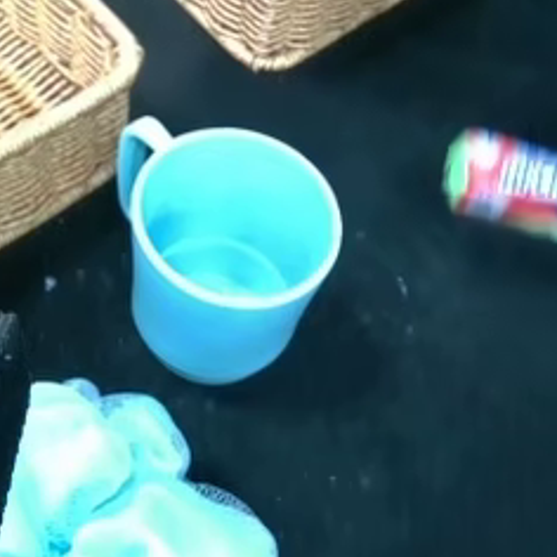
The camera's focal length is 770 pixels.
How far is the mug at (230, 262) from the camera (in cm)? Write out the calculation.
True size ≈ 10.5 cm
Endpoints: (230, 130), (230, 381)
Apparent size = 381 - 130 = 251 px
Distance from the camera = focal length * true size / apparent size = 770 * 10.5 / 251 = 32.2 cm
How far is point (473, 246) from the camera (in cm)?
41.2
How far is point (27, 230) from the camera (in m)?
0.369
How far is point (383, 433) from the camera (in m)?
0.357
